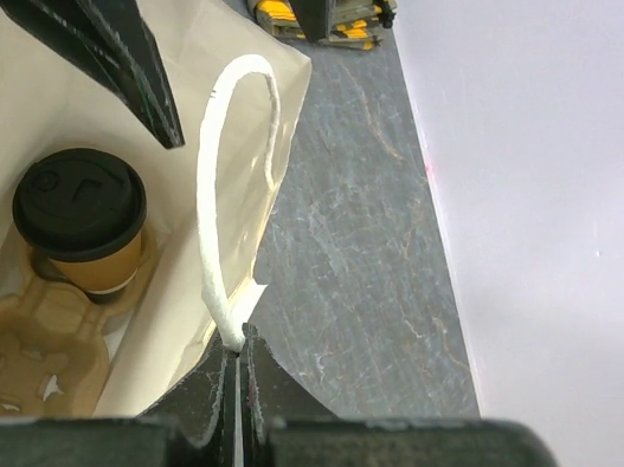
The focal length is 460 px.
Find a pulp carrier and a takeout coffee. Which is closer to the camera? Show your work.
Pulp carrier: at (15, 343), depth ≈ 35.5 cm
Takeout coffee: at (82, 229), depth ≈ 28.3 cm
Depths: 28.3 < 35.5
Closer to the camera: takeout coffee
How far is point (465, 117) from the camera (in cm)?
71.9
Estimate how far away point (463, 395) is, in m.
0.683
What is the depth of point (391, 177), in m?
0.706
